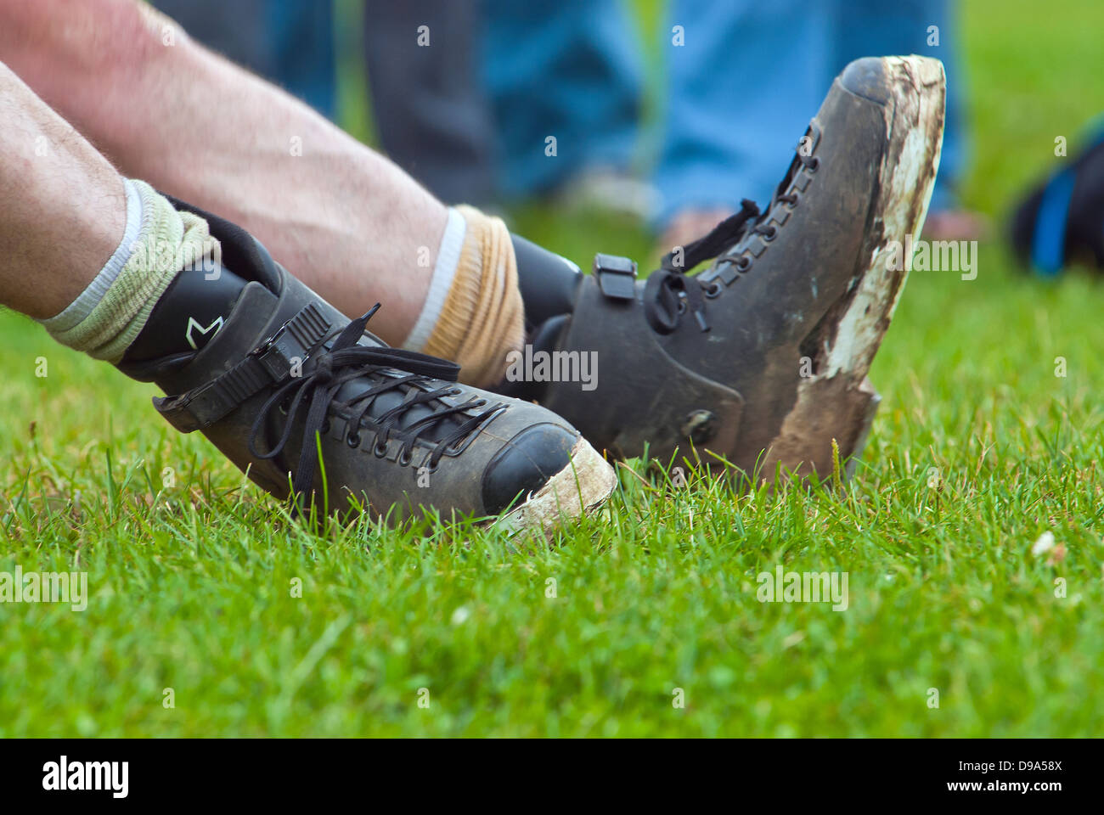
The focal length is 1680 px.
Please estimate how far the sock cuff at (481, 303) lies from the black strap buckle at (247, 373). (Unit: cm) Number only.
17.4
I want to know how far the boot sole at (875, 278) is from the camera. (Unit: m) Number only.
1.062
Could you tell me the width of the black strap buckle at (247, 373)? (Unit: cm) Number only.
2.0
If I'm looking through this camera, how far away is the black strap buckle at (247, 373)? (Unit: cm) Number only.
99.9
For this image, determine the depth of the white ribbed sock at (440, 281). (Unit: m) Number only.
1.094
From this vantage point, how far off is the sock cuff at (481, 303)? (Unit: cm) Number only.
109.8
